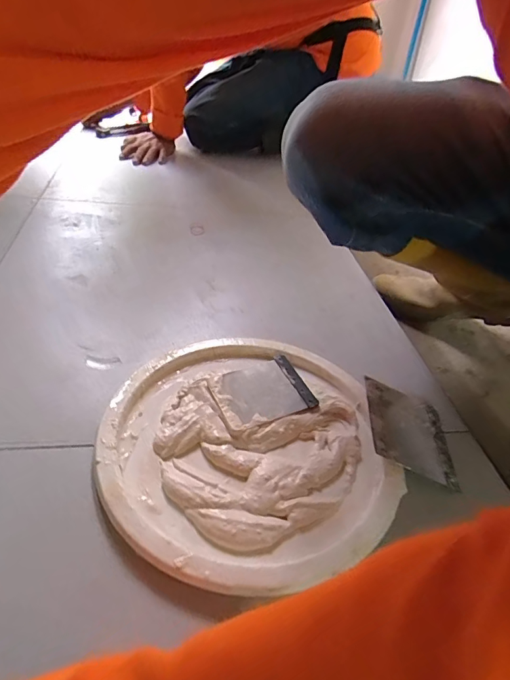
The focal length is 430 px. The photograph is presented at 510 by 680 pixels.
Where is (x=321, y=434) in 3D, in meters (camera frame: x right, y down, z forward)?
(0.071, 0.101, 0.455)

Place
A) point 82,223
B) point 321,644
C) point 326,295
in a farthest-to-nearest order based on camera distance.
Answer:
point 82,223 → point 326,295 → point 321,644

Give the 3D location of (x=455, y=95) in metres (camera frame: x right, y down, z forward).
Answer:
(0.188, -0.229, 0.398)

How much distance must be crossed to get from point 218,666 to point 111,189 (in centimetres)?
91.7

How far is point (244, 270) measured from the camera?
2.390 feet

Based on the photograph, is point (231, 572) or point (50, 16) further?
point (231, 572)

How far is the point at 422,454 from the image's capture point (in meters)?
0.450

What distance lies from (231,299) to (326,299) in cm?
15.5

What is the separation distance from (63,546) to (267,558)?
0.170 metres

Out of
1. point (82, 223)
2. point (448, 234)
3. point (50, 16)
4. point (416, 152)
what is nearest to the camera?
point (50, 16)

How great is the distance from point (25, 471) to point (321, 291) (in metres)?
0.489

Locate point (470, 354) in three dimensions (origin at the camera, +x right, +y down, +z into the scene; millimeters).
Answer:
(335, 23, 662)

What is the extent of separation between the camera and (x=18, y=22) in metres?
0.220

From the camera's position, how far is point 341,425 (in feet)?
1.536

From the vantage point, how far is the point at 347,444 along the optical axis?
43.9 centimetres

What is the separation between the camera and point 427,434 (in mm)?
479

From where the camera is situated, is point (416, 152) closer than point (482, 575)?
No

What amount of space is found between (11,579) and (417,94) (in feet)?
1.777

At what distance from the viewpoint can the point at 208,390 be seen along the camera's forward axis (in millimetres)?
472

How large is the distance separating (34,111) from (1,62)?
2.7cm

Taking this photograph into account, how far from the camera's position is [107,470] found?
1.250ft

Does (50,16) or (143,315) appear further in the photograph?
(143,315)

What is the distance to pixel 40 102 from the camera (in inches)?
9.60
